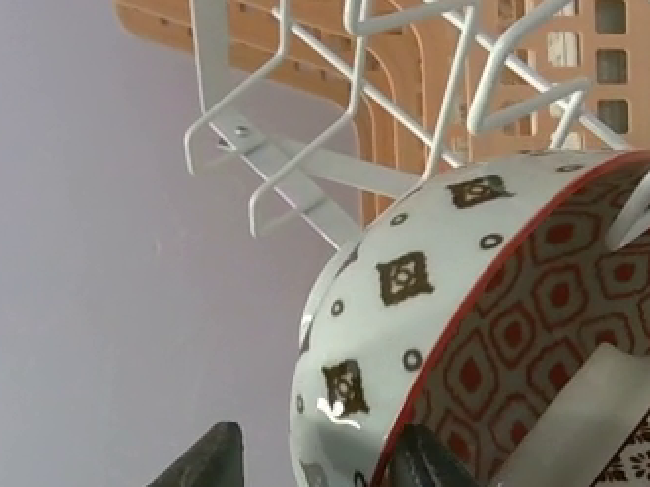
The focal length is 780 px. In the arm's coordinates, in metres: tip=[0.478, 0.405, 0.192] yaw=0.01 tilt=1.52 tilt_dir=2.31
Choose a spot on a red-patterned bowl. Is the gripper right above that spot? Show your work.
Red-patterned bowl: at (452, 324)
Where the gripper would land: (320, 434)
Error right in the picture ≈ 0.019 m
Error up in the picture ≈ 0.022 m
Picture right, in the arm's axes = (cos(yaw), sin(yaw)) = (cos(0.01), sin(0.01)) = (1.000, 0.010)
Picture up, in the arm's axes = (-sin(yaw), cos(yaw)) = (-0.010, 1.000)
Move = error right × picture right + error up × picture up = 0.019 × (1.000, 0.010) + 0.022 × (-0.010, 1.000) = (0.019, 0.022) m
Target = tip + move = (0.478, 0.405) + (0.019, 0.022) = (0.497, 0.427) m
Length of the move = √(0.019² + 0.022²) = 0.029 m
Lined up (within 0.02 m)? 0.029 ≥ 0.02, so no
